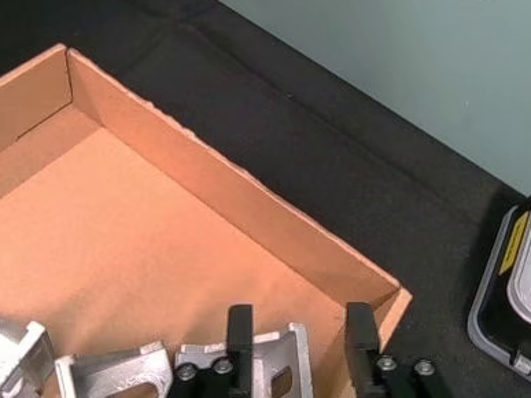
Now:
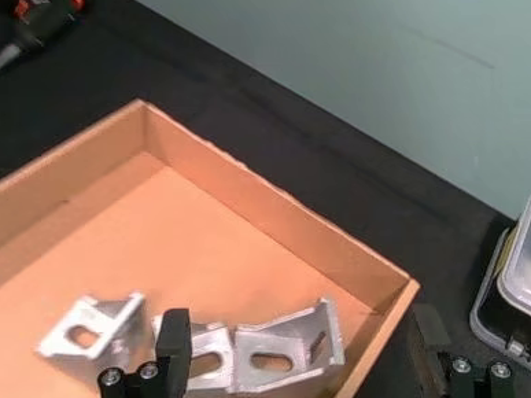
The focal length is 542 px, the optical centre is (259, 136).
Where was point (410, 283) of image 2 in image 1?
[401, 293]
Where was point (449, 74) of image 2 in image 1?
[443, 7]
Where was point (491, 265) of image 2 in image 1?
[495, 255]
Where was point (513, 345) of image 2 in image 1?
[521, 361]
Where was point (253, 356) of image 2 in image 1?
hidden
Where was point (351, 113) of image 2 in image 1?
[331, 46]
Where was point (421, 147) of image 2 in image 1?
[407, 87]
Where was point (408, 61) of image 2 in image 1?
out of view
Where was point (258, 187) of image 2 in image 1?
[212, 162]
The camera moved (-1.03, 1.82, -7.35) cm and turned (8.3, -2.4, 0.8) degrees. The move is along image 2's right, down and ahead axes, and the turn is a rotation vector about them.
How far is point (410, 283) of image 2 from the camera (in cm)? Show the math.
Match in image 1: (401, 293)
Lens distortion: small
Corrected for the turn = (401, 293) rotated by (-8.3, 2.4, -0.8) degrees = (437, 383)
Parallax in y = 383 − 283 = 100 px
Pixels from centre = 383 − 136 = 247 px
Depth = (focal length × move down − pixels from centre × move ahead) ÷ parallax = (542 × 1.82 − 247 × (-7.35)) ÷ 100 = (986.44 − (-1815.45)) ÷ 100 = 2801.89 ÷ 100 = 28.0 cm
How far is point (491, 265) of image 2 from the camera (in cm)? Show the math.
Match in image 1: (495, 255)
Lens distortion: small
Corrected for the turn = (495, 255) rotated by (-8.3, 2.4, -0.8) degrees = (536, 340)
Parallax in y = 340 − 265 = 75 px
Pixels from centre = 340 − 136 = 204 px
Depth = (focal length × move down − pixels from centre × move ahead) ÷ parallax = (542 × 1.82 − 204 × (-7.35)) ÷ 75 = (986.44 − (-1499.4)) ÷ 75 = 2485.84 ÷ 75 = 33.1 cm
